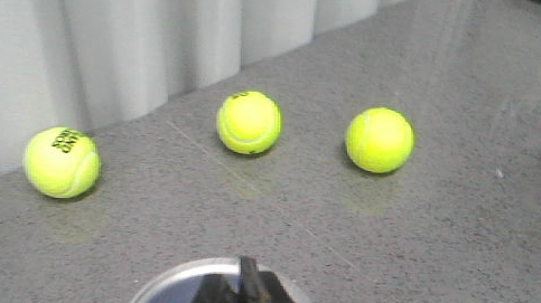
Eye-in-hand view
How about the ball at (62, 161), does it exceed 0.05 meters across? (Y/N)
Y
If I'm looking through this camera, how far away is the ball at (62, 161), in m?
0.495 meters
